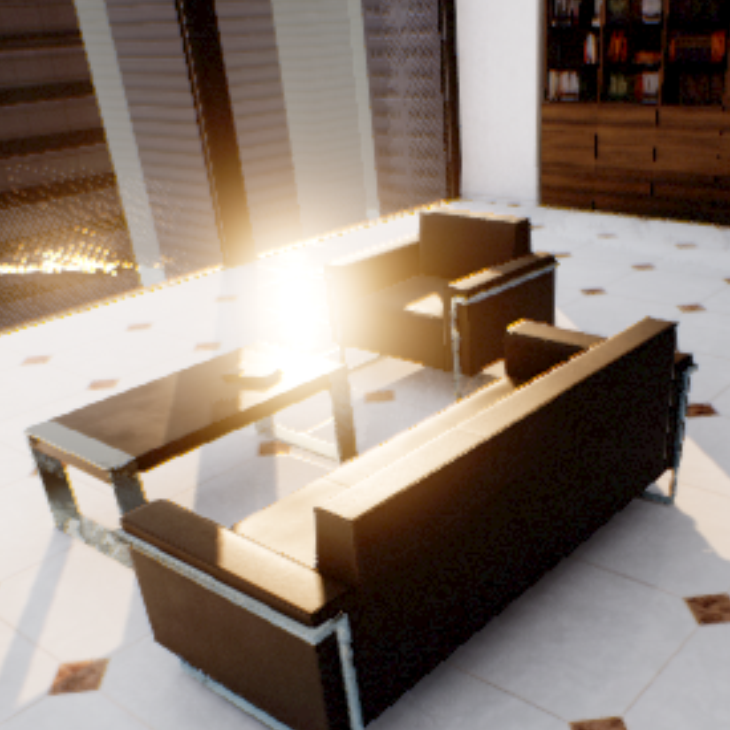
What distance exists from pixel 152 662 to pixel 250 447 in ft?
5.24

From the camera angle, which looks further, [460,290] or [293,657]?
[460,290]

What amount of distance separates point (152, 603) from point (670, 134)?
6811 millimetres

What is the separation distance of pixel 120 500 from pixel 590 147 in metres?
6.52

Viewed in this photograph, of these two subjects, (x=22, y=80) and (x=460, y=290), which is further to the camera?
(x=22, y=80)

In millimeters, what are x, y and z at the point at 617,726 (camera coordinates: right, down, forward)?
(727, 1038, 2241)

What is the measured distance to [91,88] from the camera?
6772 centimetres

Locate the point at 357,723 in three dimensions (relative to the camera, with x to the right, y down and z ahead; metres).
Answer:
(-0.02, 0.92, 2.07)

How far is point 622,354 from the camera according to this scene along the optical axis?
110 inches

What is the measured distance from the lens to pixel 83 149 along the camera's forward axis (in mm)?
67845

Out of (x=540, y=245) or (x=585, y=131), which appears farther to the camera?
(x=585, y=131)

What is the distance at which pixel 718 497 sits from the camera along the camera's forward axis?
11.1 ft

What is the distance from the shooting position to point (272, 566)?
2.11 meters

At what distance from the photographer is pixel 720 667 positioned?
242cm

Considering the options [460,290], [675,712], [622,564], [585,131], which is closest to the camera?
[675,712]

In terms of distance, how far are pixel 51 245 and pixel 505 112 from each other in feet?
206

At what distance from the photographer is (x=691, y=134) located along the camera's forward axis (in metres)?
7.65

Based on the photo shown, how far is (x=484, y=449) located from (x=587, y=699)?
836 mm

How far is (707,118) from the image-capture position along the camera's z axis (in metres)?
7.52

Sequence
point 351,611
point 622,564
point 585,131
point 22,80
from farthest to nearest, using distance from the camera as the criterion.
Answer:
point 22,80 → point 585,131 → point 622,564 → point 351,611

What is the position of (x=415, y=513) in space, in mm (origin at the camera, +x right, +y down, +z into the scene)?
(131, 384, 2119)

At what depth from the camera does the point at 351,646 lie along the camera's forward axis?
79.9 inches

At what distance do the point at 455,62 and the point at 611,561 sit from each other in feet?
23.4
